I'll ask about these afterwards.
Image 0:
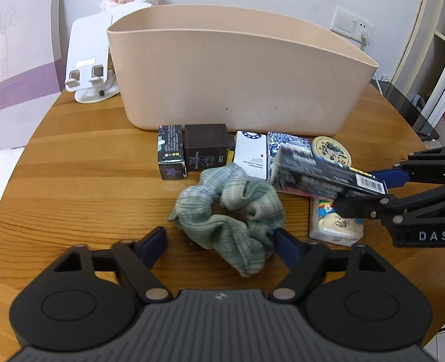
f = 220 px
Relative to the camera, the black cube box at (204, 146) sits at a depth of 18.2 cm.
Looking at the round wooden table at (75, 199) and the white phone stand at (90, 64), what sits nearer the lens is the round wooden table.
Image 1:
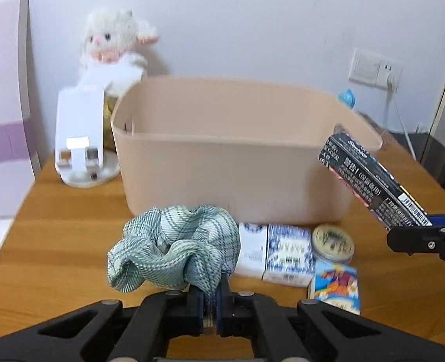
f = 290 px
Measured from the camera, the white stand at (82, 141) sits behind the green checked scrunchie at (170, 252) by 22.0 cm.
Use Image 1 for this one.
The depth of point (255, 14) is 58.6 cm.
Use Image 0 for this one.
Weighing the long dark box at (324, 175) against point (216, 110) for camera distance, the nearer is the long dark box at (324, 175).
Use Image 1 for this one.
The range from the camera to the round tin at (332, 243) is 30.0 cm.
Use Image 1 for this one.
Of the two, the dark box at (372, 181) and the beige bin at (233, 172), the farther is the beige bin.
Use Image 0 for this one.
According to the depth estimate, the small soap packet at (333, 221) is 16.1 cm from the camera.
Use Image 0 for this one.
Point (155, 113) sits 20.3 cm from the camera.
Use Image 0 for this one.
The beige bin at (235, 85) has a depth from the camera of 17.9 cm.
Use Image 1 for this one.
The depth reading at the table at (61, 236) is 29.7 cm.
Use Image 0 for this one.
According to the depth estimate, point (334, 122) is 22.9 cm from the camera.
